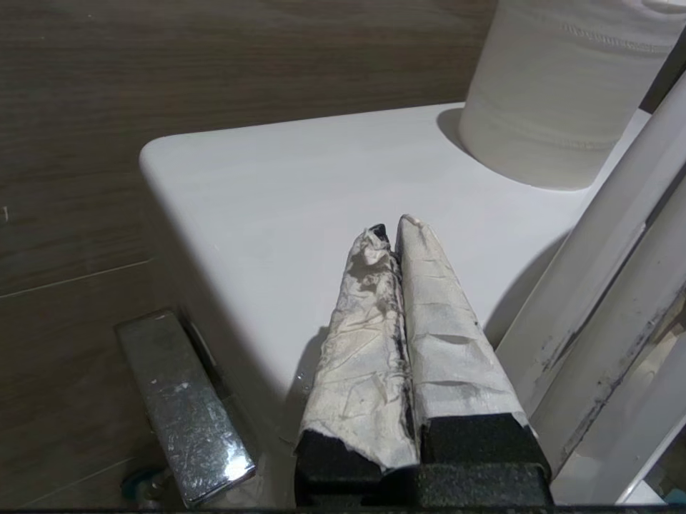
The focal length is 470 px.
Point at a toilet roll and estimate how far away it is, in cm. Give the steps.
Position in the image: (574, 54)
Endpoints: (483, 50), (639, 102)
Apparent size = sqrt((639 - 483)**2 + (102 - 50)**2) = 164 px
Actual size ~ 9.1 cm
Depth = focal length * actual size / apparent size = 470 * 9.1 / 164 = 26.1 cm
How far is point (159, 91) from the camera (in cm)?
32.0
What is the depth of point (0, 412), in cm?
40.0
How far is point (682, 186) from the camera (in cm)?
12.3
